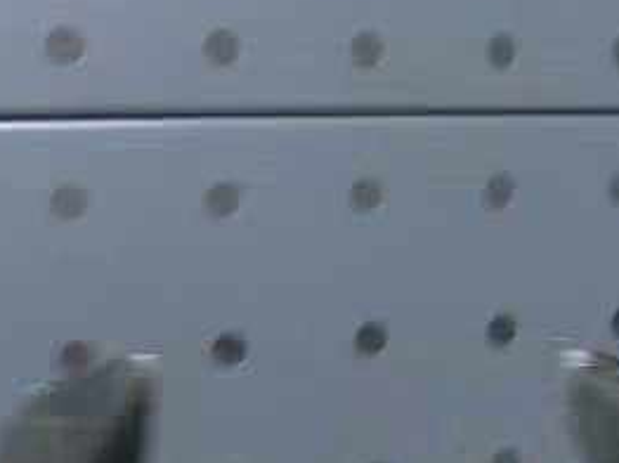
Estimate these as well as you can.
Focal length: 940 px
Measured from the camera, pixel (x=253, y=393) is 6.2 inches away.
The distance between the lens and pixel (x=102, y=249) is 6.0 inches.
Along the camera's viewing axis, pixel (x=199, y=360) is 6.1 inches out.
